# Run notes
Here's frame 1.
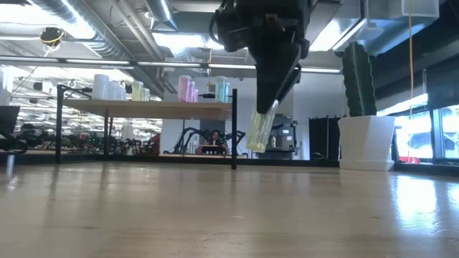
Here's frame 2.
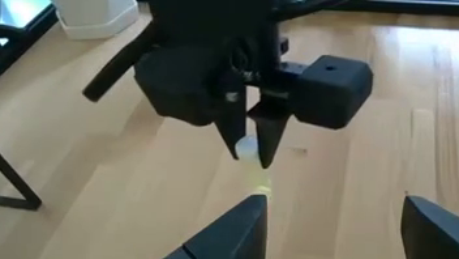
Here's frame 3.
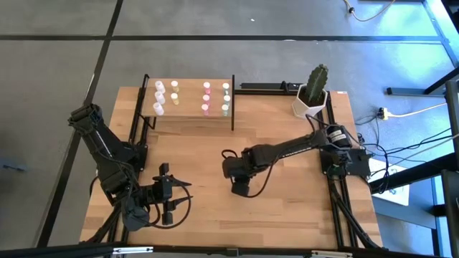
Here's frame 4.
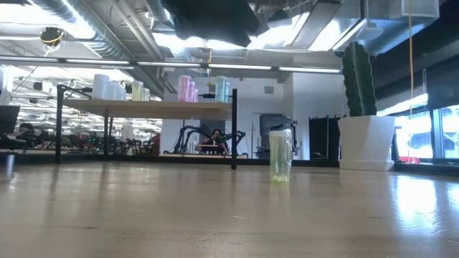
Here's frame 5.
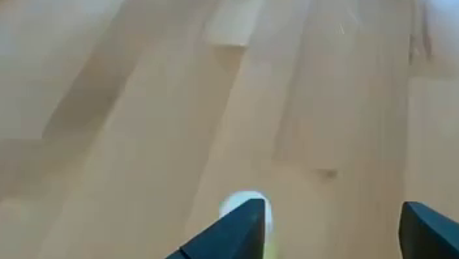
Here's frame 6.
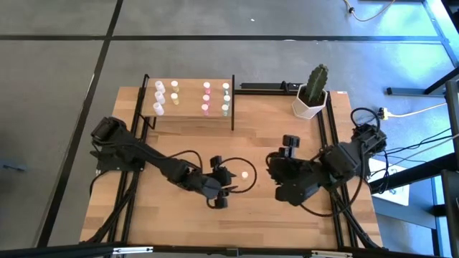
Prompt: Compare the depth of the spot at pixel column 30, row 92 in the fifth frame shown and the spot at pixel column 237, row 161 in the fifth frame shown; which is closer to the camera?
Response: the spot at pixel column 237, row 161 in the fifth frame shown

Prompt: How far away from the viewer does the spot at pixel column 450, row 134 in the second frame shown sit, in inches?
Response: 18.0 inches

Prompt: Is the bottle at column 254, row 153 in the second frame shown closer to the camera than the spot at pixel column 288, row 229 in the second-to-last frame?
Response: no

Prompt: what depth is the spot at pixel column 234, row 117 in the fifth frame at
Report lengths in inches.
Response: 13.3 inches

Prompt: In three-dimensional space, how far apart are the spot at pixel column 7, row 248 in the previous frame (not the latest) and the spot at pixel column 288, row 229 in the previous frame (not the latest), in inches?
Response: 7.5 inches

